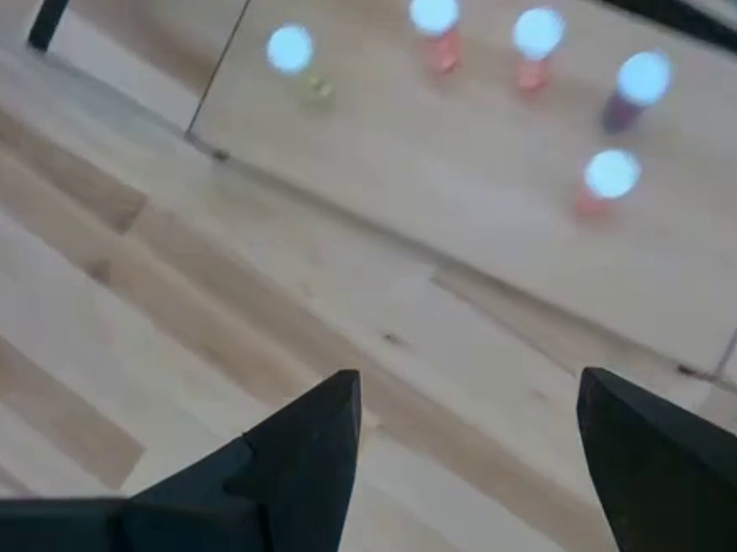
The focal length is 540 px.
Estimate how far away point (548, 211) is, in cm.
36.3
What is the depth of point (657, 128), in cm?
35.5
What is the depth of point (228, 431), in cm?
43.2
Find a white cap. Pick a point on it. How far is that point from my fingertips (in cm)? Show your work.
Where the fingertips would meet: pixel (473, 392), depth: about 10.9 cm
White cap: pixel (643, 78), depth: about 29.8 cm
Forward = object depth - fingertip depth = 29.8 - 10.9 = 18.9 cm
Right of the fingertips: about 11.3 cm
Down from the fingertips: about -14.1 cm
Total distance = sqrt(forward^2 + right^2 + down^2) = sqrt(18.9^2 + 11.3^2 + (-14.1)^2) = 26.1 cm
